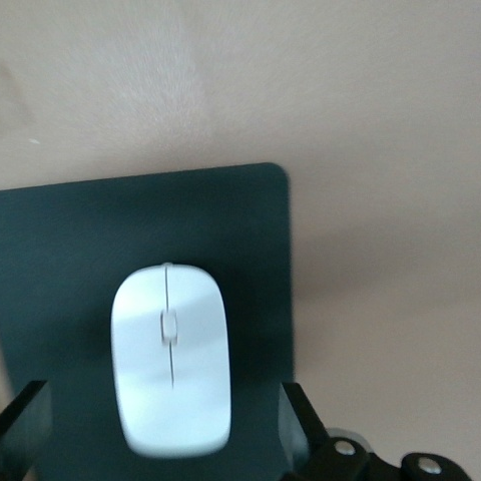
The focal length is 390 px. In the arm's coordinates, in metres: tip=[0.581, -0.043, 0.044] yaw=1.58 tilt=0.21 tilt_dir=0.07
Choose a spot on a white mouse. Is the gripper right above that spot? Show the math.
White mouse: at (170, 356)
Where the gripper would land: (168, 353)
Gap right in the picture: about 0.001 m
Gap up in the picture: about -0.001 m
Picture right, in the arm's axes = (cos(yaw), sin(yaw)) = (cos(1.58), sin(1.58)) = (-0.009, 1.000)
Picture up, in the arm's axes = (-sin(yaw), cos(yaw)) = (-1.000, -0.009)
Move = gap right * picture right + gap up * picture up = 0.001 * (-0.009, 1.000) + (-0.001) * (-1.000, -0.009) = (0.001, 0.001) m
New position = tip + move = (0.581, -0.043) + (0.001, 0.001) = (0.582, -0.042) m
Distance to move = sqrt(0.001^2 + 0.001^2) = 0.001 m
Lined up (within 0.02 m)? 0.001 < 0.02, so yes
